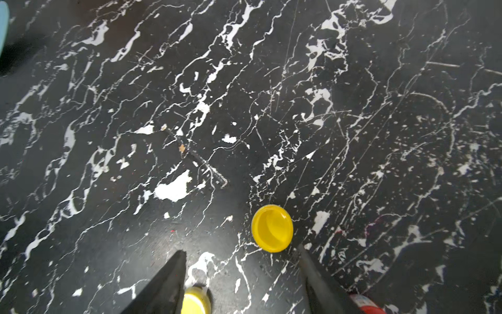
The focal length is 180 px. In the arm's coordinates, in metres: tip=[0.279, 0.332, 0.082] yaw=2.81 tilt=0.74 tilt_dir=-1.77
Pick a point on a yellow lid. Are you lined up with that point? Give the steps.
Yellow lid: pixel (272, 228)
Where the gripper would land if lowered straight down: (253, 239)
Error right in the image: about 0.016 m
Error up in the image: about 0.012 m
Image right, in the arm's axes = (cos(yaw), sin(yaw)) = (cos(2.81), sin(2.81)) = (-0.946, 0.326)
Image up, in the arm's axes = (-sin(yaw), cos(yaw)) = (-0.326, -0.946)
Move = error right * image right + error up * image up = 0.016 * (-0.946, 0.326) + 0.012 * (-0.326, -0.946) = (-0.019, -0.006) m
Goal = tip + move = (0.279, 0.332) + (-0.019, -0.006) = (0.260, 0.326) m
Distance to move = sqrt((-0.019)^2 + (-0.006)^2) = 0.01992 m
Lined up (within 0.02 m)? 0.01992 < 0.02, so yes
